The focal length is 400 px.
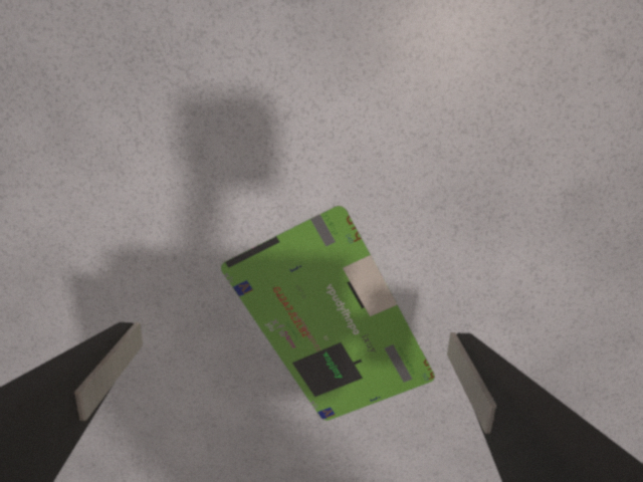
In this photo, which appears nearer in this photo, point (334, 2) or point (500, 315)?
point (334, 2)

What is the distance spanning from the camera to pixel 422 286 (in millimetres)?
154

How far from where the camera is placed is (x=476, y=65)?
0.126 metres

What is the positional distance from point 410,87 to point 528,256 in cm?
7.5

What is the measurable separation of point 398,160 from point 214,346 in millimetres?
106

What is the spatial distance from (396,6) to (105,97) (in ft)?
0.324

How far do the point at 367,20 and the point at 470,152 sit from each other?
5.3 centimetres

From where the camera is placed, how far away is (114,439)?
191 mm

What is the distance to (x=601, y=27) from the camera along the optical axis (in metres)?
0.120

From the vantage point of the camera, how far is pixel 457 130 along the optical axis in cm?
13.3

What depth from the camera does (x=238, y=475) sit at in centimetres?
19.6

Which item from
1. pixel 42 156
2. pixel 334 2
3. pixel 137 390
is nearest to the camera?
pixel 334 2

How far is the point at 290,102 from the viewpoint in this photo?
0.436 ft

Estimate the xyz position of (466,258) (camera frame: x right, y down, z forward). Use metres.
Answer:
(0.054, 0.007, 0.149)

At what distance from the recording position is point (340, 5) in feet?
0.400

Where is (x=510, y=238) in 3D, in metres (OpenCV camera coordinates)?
(0.068, -0.001, 0.145)

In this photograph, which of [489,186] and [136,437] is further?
[136,437]
